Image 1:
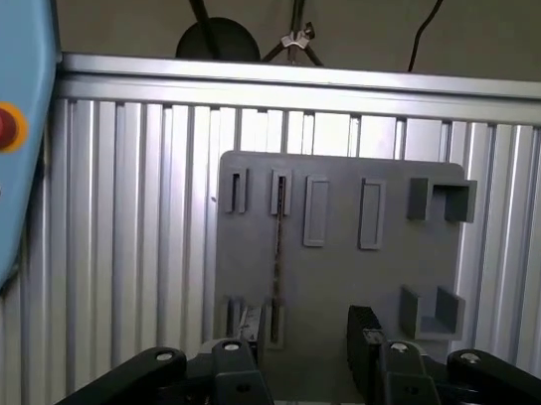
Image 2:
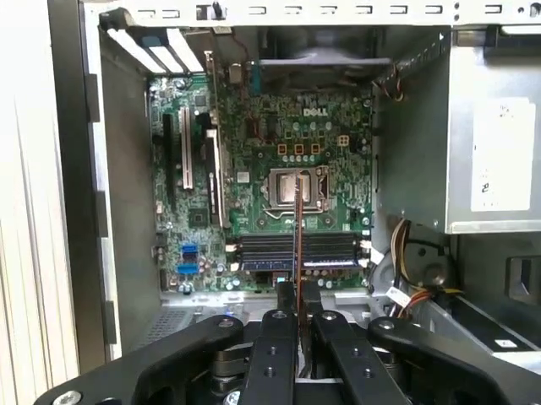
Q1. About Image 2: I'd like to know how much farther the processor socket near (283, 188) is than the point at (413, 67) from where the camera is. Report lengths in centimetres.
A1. 9 cm

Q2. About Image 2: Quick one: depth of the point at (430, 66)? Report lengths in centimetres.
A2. 25 cm

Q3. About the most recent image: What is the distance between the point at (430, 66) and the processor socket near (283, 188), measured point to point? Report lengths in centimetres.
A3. 18 cm

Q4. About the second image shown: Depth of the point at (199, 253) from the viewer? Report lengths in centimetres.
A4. 38 cm

